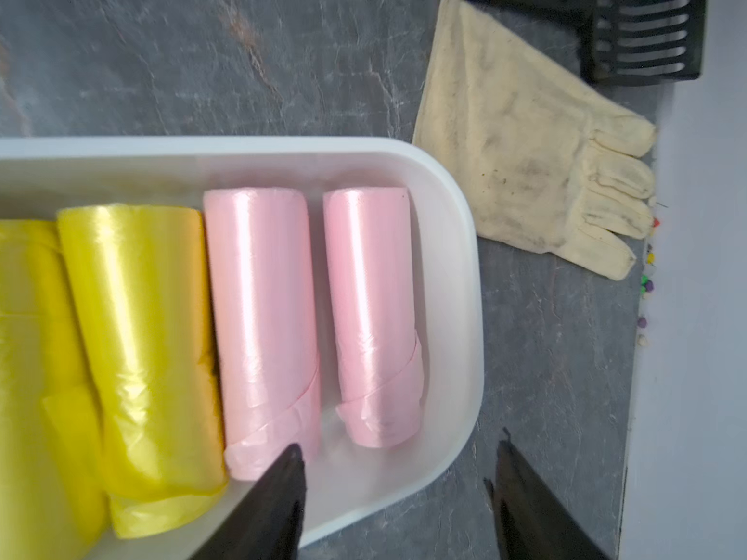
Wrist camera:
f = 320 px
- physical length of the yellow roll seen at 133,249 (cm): 12.3
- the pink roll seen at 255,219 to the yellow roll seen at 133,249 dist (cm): 4.4
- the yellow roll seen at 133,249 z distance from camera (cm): 12.1
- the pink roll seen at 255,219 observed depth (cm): 13.7
